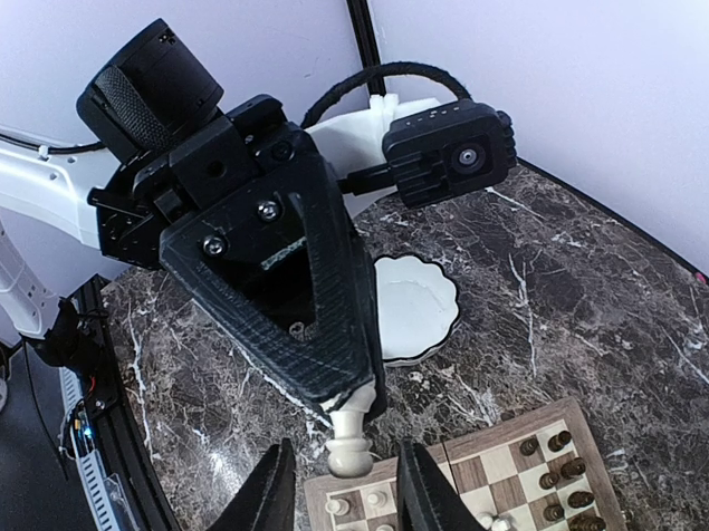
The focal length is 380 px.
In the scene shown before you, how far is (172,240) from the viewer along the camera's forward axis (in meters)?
0.123

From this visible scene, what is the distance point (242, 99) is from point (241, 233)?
651mm

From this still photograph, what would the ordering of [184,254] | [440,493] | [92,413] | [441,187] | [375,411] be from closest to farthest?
[440,493] → [375,411] → [184,254] → [441,187] → [92,413]

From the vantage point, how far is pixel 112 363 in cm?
49.9

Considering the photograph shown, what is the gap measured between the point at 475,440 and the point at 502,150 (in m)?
0.287

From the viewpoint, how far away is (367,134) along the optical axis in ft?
0.518

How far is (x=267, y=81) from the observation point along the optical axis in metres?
0.679

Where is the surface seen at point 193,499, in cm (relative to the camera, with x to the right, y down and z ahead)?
(-18.4, 27.1, 35.9)

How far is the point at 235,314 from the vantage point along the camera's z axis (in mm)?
108

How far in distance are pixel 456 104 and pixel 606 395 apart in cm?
36.8

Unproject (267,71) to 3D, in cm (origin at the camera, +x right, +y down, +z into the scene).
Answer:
(-16.7, -37.7, 66.6)

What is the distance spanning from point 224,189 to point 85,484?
0.525 metres

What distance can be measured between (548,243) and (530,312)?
0.115 m

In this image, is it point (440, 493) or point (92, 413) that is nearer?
point (440, 493)

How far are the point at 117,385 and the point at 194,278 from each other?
1.620 feet

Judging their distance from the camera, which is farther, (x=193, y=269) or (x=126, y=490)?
(x=126, y=490)

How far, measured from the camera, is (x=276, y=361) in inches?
3.87

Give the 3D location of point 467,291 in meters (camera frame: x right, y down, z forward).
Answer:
(0.140, 0.032, 0.461)

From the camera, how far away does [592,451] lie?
29.0cm

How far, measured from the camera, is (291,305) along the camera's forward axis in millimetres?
137

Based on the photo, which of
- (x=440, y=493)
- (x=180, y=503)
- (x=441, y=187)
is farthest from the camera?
(x=180, y=503)

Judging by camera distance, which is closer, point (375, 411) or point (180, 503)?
point (375, 411)

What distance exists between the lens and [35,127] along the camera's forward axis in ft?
1.474
